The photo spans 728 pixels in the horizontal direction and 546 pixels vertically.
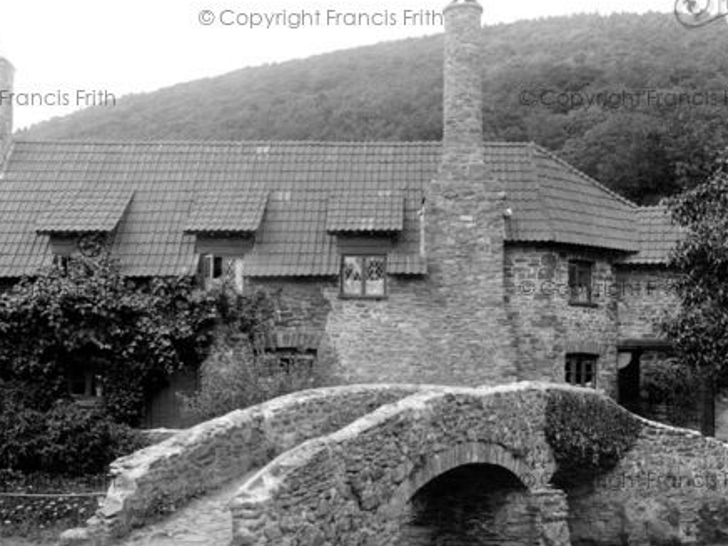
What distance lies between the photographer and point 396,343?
77.9 feet

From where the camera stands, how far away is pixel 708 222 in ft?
76.9

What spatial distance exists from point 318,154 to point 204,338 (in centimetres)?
642

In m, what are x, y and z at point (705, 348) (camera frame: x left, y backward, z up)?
(-7.40, -23.24, -1.63)

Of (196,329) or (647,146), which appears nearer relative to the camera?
(196,329)

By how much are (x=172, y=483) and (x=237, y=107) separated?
48859 mm

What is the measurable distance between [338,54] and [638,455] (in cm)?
5731

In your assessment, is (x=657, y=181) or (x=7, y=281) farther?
(x=657, y=181)

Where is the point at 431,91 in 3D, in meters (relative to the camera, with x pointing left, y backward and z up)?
(-3.57, -56.31, 9.64)

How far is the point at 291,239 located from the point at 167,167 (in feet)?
13.8

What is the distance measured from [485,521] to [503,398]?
288 centimetres

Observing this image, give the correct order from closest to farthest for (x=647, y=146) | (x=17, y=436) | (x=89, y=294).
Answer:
(x=17, y=436)
(x=89, y=294)
(x=647, y=146)

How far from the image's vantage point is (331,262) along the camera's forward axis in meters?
23.8

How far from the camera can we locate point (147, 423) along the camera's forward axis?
23041mm

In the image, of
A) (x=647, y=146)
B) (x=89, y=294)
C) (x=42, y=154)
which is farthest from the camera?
(x=647, y=146)

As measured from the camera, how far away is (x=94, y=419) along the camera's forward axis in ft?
64.8

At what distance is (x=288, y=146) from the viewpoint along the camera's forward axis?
27.1 meters

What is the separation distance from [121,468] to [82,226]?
35.5 ft

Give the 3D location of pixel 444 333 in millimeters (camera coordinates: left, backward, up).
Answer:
(-1817, -23865, -1354)

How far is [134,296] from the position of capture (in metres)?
22.6

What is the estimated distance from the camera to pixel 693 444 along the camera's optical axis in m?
21.7

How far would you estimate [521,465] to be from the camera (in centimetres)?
1836
